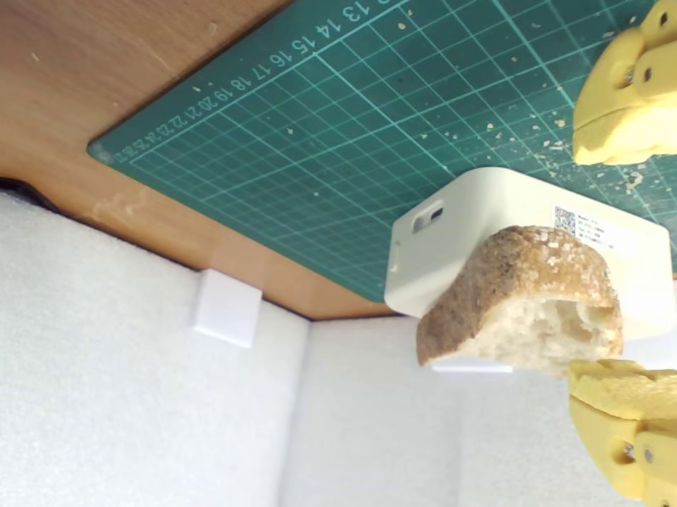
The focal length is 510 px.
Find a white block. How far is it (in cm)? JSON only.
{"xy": [226, 308], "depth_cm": 54.5}
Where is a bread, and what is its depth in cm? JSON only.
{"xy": [527, 329], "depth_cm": 26.8}
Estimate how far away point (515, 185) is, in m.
0.28
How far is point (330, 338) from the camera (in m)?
0.61
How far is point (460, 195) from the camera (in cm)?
29.0
